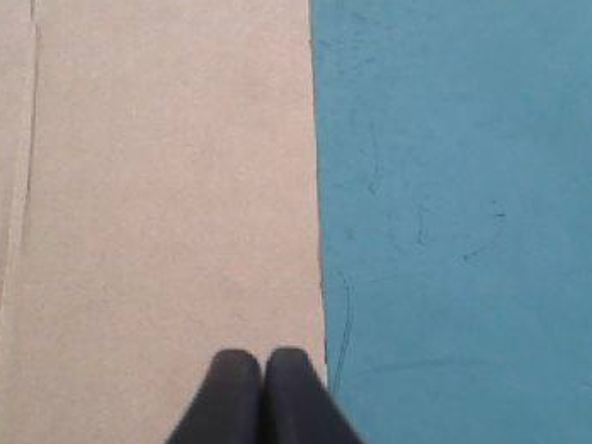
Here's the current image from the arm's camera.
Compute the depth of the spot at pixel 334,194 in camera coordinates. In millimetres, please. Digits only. 285
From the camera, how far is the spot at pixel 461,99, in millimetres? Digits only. 300
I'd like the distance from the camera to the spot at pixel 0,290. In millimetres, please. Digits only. 265
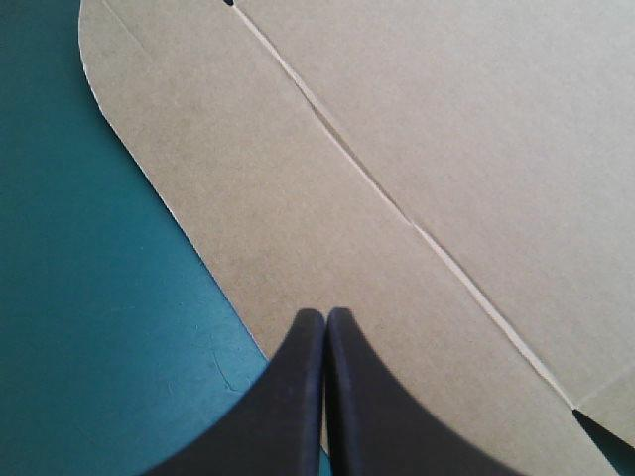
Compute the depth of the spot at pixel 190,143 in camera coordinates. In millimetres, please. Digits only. 286
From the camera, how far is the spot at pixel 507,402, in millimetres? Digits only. 244
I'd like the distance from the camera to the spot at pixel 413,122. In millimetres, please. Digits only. 302
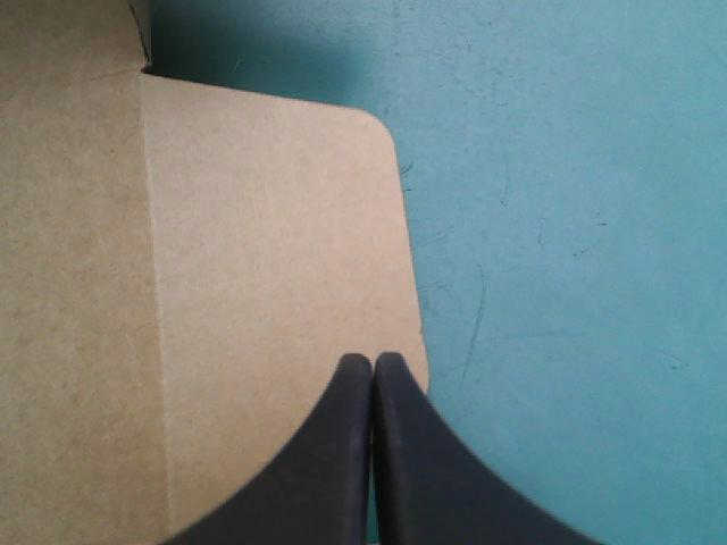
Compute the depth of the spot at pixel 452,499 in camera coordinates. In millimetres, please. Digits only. 68
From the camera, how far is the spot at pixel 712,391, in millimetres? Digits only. 223
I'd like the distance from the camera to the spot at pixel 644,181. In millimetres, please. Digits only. 253
